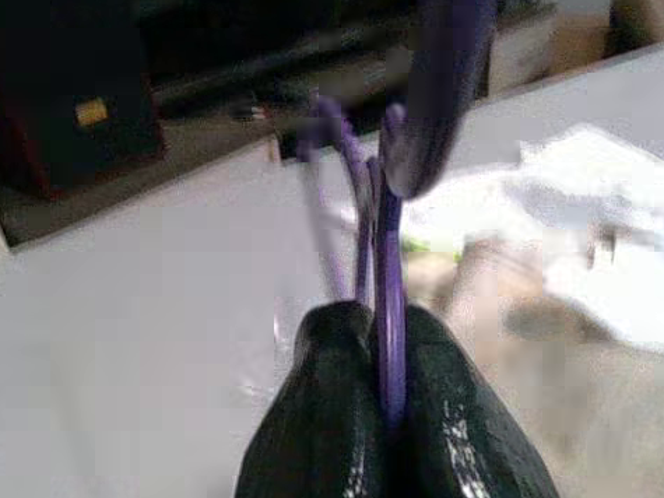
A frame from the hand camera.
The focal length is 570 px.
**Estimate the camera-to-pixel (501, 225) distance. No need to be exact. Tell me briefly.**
The camera is 40 cm from pixel (501, 225).

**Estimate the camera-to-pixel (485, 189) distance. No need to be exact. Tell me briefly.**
The camera is 45 cm from pixel (485, 189).

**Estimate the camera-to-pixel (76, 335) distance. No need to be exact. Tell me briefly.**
The camera is 35 cm from pixel (76, 335).

